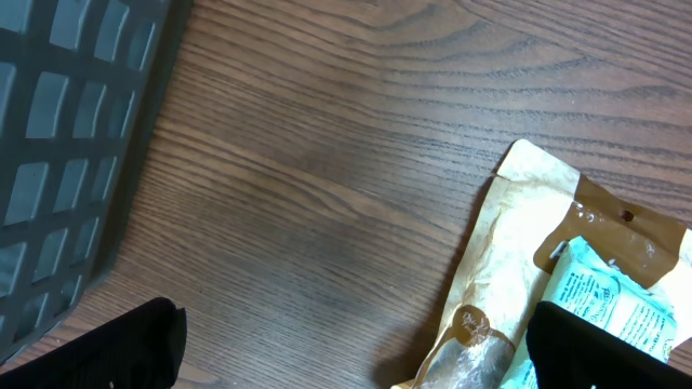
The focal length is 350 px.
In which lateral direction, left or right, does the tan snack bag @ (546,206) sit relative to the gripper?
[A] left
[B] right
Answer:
B
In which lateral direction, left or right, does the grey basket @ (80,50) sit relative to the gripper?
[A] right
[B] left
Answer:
B
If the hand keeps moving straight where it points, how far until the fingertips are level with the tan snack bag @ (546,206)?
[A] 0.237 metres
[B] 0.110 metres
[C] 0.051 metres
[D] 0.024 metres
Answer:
B
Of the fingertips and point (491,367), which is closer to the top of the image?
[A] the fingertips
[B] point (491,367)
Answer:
A
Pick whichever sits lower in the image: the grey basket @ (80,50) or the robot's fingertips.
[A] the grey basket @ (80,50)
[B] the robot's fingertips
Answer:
B
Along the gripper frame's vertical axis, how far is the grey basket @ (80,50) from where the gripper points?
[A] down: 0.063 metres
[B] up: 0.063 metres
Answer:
B
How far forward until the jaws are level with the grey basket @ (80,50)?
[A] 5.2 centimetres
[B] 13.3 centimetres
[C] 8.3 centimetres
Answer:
C
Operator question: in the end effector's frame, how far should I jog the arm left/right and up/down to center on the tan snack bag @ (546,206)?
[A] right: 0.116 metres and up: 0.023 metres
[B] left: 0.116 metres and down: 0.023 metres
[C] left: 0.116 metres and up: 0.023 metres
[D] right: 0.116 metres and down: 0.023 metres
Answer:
D
